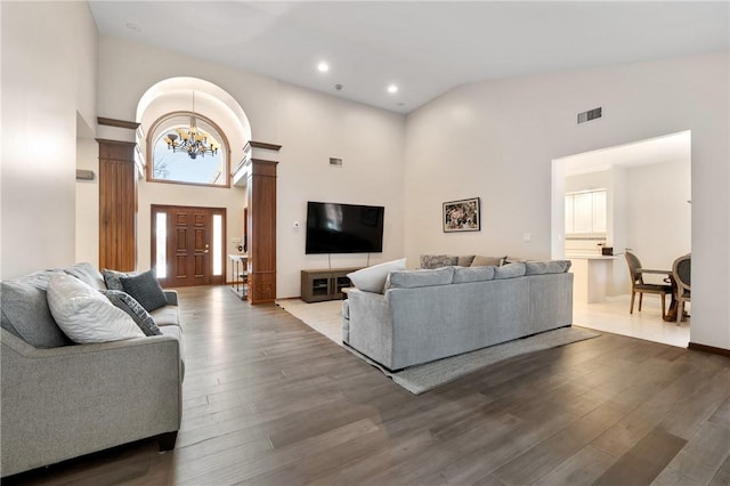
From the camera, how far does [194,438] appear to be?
73.9 inches

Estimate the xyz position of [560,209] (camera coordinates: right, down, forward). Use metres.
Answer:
(3.06, -0.53, 4.98)

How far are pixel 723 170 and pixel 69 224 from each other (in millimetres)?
6994

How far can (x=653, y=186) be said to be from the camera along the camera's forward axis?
645 centimetres

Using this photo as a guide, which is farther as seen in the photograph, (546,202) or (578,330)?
(546,202)

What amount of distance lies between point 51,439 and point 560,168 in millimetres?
6035

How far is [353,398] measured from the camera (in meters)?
2.36

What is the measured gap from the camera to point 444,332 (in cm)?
305

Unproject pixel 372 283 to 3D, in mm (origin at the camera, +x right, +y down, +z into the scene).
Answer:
(73, 398, 3129)

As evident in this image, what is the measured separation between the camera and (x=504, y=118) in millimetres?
5527

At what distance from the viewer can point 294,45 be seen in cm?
500

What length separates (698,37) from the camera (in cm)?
324

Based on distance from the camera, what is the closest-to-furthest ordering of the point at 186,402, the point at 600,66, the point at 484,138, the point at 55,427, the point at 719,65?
the point at 55,427, the point at 186,402, the point at 719,65, the point at 600,66, the point at 484,138

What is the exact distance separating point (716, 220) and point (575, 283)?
9.14ft

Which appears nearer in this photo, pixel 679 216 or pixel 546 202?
pixel 546 202

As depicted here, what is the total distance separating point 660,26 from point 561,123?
1600 millimetres

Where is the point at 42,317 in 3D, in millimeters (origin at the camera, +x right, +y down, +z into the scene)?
(-1654, 384, 1636)

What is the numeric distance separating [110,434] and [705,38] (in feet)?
19.3

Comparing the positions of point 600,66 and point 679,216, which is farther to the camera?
point 679,216

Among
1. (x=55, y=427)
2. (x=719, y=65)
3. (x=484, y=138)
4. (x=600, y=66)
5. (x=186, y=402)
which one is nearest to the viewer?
(x=55, y=427)

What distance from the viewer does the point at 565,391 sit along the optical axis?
8.11 ft

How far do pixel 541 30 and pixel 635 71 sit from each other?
134 cm

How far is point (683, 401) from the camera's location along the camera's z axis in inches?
92.1
